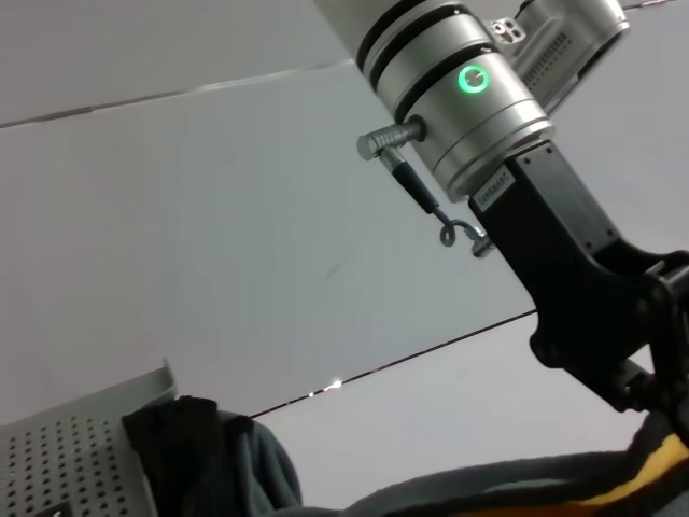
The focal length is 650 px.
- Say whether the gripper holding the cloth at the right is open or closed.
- Can't tell; its fingertips aren't clearly visible.
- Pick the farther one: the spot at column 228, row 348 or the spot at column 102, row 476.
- the spot at column 228, row 348
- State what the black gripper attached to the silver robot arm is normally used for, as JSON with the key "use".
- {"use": "grasping and holding objects"}
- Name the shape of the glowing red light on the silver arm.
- It's a ring, but it glows green, not red.
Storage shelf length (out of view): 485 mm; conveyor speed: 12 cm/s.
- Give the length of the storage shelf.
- 485 mm
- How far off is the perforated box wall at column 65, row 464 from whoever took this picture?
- 425 mm
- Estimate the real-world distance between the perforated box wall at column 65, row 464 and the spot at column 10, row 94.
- 332 mm
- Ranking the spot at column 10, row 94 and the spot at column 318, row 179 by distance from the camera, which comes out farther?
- the spot at column 318, row 179
